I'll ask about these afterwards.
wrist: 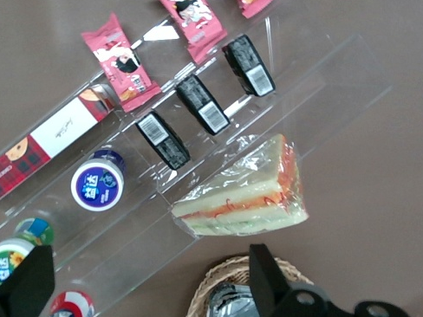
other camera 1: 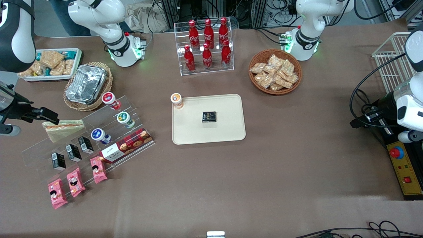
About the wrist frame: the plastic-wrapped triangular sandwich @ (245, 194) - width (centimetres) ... 7.7
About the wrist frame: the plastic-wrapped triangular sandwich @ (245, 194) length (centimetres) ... 12.5
